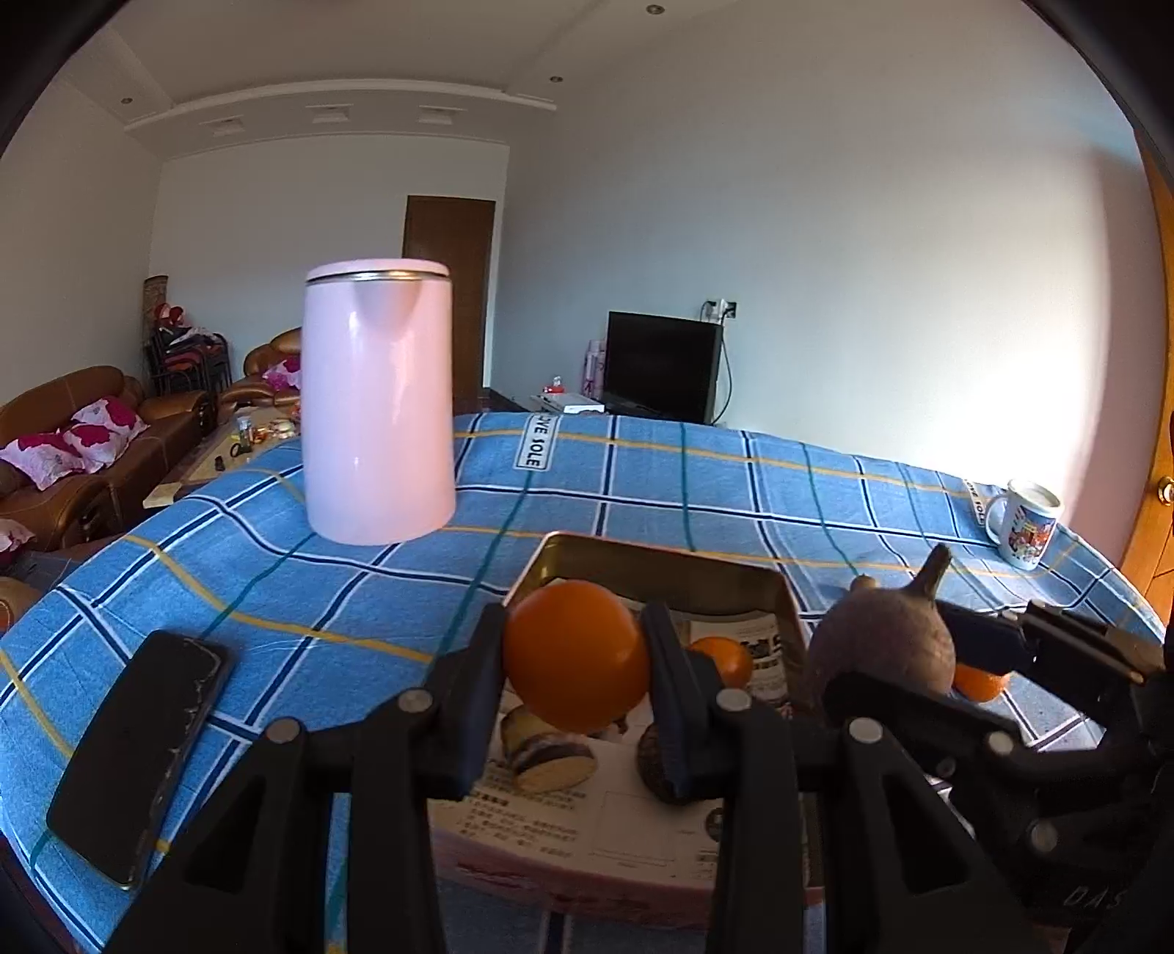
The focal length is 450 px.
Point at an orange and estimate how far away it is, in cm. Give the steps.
Pixel: (572, 643)
Edges: (517, 694), (633, 618)
Size in the image = √((633 − 517)² + (694 − 618)²) = 139 px
Physical size ≈ 3.3 cm
Distance = focal length × physical size ÷ size in the image = 450 × 3.3 ÷ 139 = 10.7 cm
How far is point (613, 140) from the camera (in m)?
2.094
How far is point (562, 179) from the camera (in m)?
2.676
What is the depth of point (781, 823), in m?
0.047
